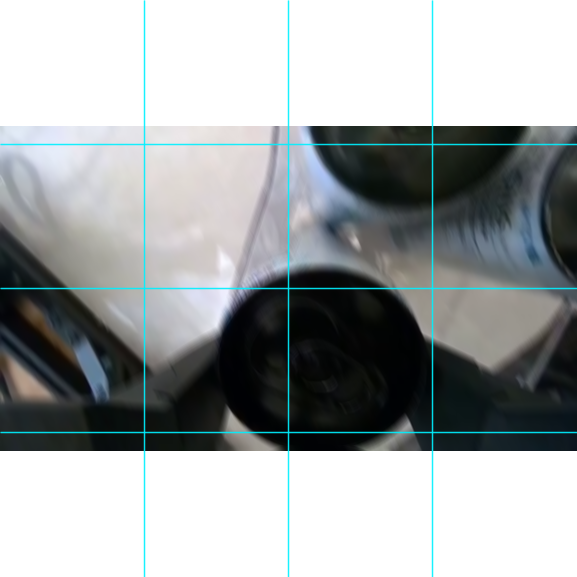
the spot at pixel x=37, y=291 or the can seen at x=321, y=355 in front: the can seen at x=321, y=355
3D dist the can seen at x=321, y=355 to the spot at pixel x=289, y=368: 1.0 cm
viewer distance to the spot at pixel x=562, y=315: 23.3 cm
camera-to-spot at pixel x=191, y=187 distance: 23.1 cm
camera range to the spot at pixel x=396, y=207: 7.2 cm
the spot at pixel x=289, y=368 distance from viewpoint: 8.6 cm
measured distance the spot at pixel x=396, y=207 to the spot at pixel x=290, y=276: 3.2 cm
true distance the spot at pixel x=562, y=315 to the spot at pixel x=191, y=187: 31.5 cm
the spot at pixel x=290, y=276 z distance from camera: 7.9 cm
